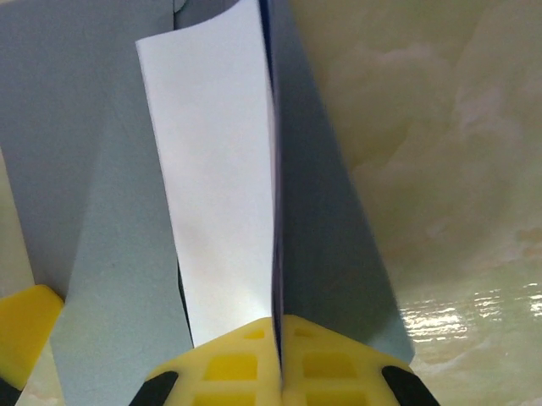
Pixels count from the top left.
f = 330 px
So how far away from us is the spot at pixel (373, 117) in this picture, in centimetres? 9.5cm.
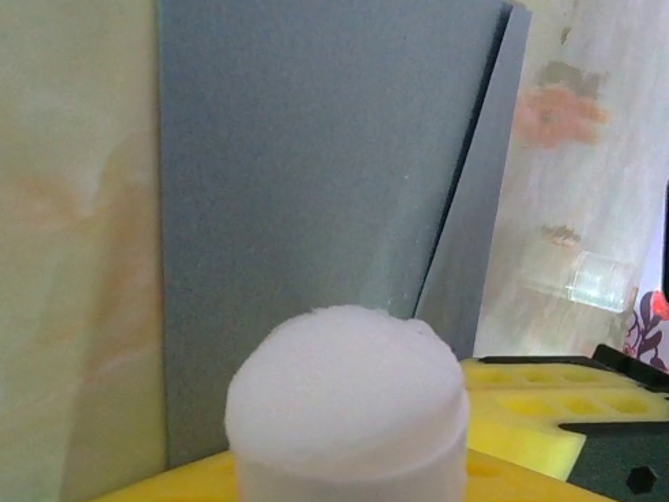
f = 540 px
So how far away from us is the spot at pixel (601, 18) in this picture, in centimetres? 19.6cm.
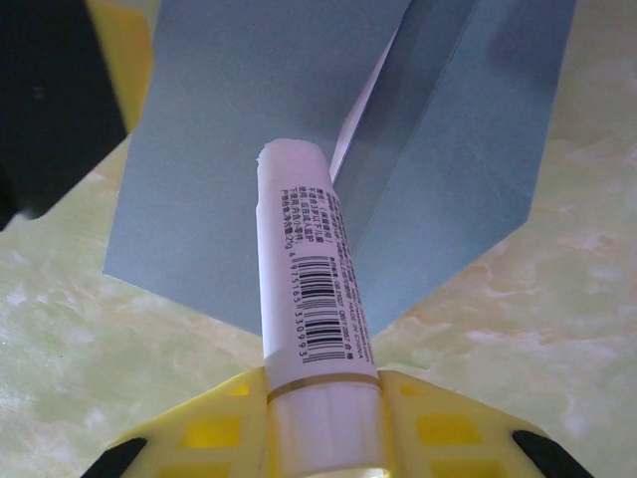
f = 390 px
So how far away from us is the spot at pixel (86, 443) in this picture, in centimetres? 23.9cm.
